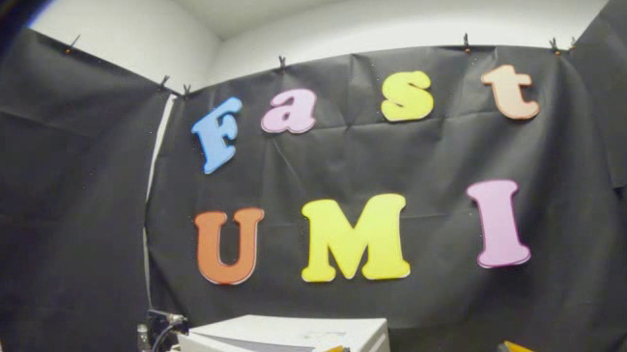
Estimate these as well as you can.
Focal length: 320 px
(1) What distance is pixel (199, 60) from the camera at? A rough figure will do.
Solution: 84 inches
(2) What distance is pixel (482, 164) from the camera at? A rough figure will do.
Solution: 35 inches
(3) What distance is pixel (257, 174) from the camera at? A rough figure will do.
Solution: 47 inches
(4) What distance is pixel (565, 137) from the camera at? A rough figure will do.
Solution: 32 inches
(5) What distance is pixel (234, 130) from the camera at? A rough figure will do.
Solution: 51 inches
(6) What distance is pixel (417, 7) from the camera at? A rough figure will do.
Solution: 63 inches
